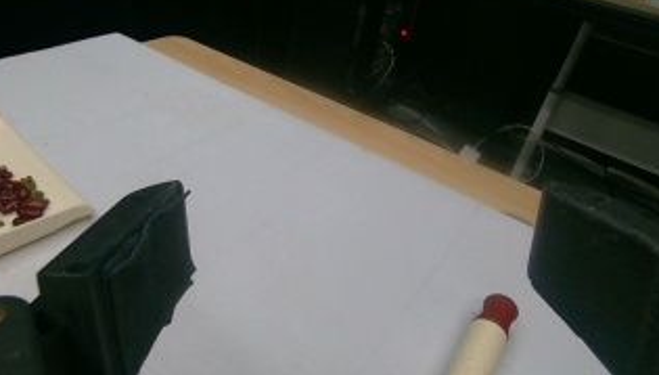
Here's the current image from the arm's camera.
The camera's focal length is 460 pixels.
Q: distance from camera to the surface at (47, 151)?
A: The depth is 38cm.
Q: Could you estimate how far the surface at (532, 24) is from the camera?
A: Estimated at 148cm.
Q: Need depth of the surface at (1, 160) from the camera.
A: Close to 36cm.
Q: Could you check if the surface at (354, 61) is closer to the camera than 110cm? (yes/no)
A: No.
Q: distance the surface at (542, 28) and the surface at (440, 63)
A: Around 44cm.
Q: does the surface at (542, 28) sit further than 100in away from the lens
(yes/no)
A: No.
